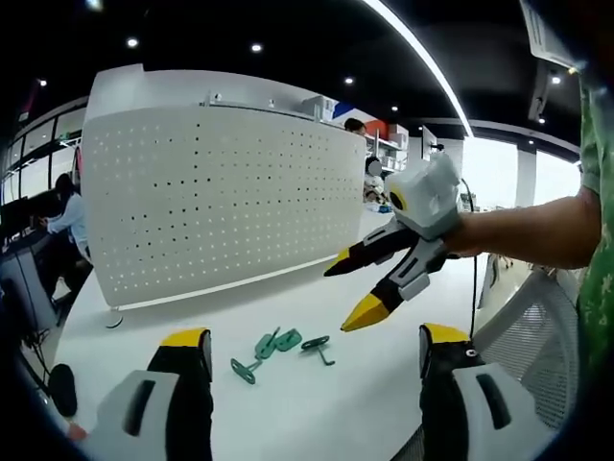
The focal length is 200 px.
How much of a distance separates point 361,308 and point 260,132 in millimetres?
368

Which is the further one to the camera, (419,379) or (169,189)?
(169,189)

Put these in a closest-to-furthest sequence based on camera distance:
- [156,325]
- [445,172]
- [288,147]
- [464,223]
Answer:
[445,172] → [464,223] → [156,325] → [288,147]

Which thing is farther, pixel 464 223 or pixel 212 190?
pixel 212 190

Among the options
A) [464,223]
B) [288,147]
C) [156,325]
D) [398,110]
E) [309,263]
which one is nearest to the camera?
[464,223]

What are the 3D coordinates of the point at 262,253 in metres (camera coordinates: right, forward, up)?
(-0.113, 0.449, -0.040)

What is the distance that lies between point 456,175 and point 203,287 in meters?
0.462

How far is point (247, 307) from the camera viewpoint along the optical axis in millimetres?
354

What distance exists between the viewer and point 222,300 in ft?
1.205

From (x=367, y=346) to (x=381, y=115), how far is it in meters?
5.137

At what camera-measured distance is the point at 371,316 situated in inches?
6.85

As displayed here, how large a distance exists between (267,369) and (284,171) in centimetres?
37.9

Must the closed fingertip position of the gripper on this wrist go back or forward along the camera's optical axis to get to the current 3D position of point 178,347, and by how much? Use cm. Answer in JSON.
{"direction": "back", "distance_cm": 5.5}

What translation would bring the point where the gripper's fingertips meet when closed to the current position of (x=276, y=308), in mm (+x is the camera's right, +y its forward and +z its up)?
(-65, 239, -89)

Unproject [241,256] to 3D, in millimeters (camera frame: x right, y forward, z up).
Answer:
(-153, 417, -47)

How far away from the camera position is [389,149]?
4136 mm

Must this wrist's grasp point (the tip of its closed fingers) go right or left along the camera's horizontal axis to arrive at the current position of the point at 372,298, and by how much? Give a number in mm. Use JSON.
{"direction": "right", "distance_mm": 60}

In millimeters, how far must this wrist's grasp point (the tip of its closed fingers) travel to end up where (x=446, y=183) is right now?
167

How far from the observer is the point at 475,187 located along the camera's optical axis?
12.565 feet

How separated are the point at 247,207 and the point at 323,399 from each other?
36.1 cm

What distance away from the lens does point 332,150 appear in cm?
49.6

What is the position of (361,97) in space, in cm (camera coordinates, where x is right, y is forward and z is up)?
(101.4, 343.5, 286.5)

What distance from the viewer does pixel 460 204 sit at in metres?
0.176

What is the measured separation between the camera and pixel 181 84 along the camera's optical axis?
5.512 feet

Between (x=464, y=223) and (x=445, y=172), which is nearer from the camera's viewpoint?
(x=445, y=172)

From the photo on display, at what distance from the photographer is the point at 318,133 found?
45.4cm

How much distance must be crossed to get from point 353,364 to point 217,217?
0.346m
